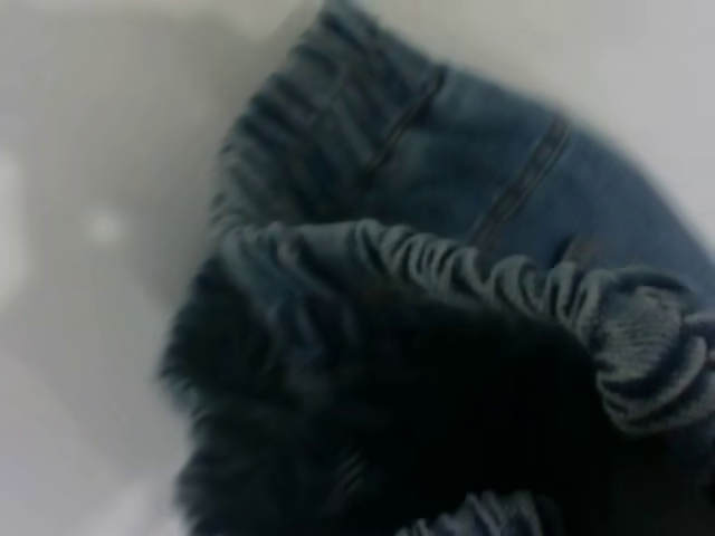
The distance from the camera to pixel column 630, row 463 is 9.8cm.
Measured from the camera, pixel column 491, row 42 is 32.7cm away.
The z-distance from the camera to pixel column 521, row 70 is 33.4cm.
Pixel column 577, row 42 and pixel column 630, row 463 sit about 29.3cm from each other.
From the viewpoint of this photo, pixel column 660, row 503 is 8.8cm away.
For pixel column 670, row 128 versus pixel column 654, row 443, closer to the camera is pixel column 654, row 443.
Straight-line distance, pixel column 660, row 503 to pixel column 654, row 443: 1.7cm.
